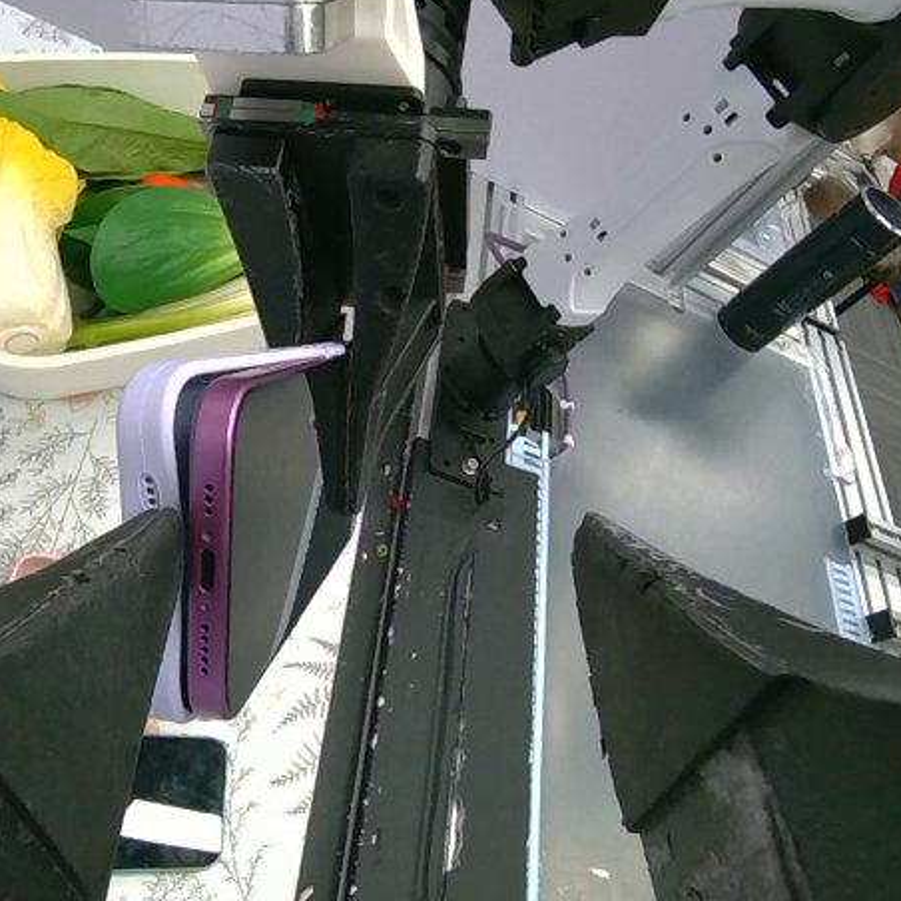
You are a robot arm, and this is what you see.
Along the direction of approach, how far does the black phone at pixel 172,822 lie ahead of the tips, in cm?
3 cm
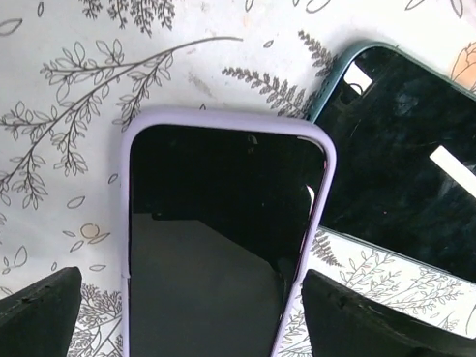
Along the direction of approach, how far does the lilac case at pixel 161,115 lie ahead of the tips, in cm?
3 cm
